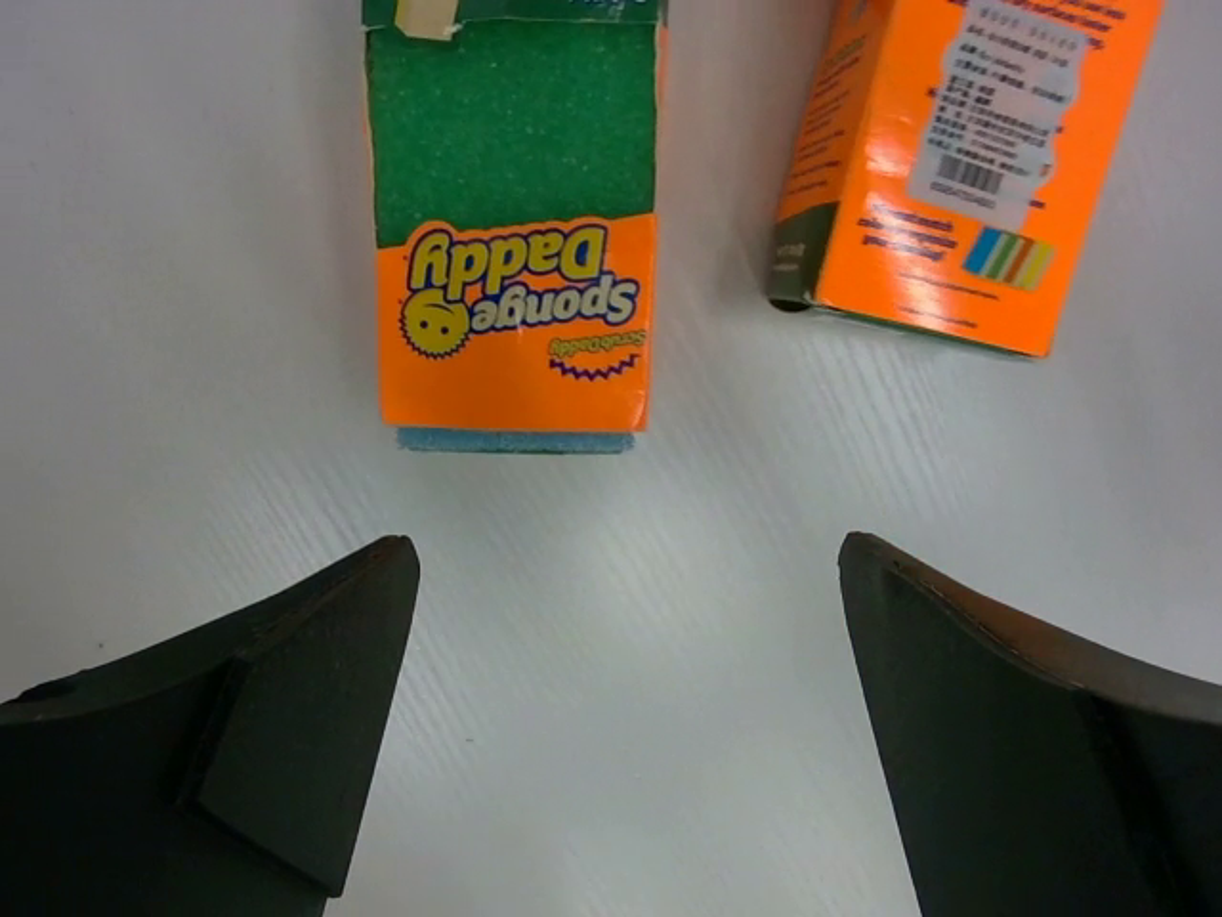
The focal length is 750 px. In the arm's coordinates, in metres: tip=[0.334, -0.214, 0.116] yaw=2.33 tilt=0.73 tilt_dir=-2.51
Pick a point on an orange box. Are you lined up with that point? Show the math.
Orange box: at (961, 128)
Where the gripper would land, going straight down: (595, 474)
Gap right in the image ≈ 0.090 m
Gap up in the image ≈ 0.096 m
Image right, in the arm's axes = (cos(yaw), sin(yaw)) = (cos(2.33), sin(2.33)) = (-0.688, 0.725)
Image up, in the arm's axes = (-sin(yaw), cos(yaw)) = (-0.725, -0.688)
Move = gap right × image right + gap up × image up = 0.090 × (-0.688, 0.725) + 0.096 × (-0.725, -0.688) = (-0.132, -0.001) m
New position = tip + move = (0.334, -0.214) + (-0.132, -0.001) = (0.202, -0.215) m
Length of the move = √((-0.132)² + (-0.001)²) = 0.132 m
Lined up (within 0.02 m)? 0.132 ≥ 0.02, so no
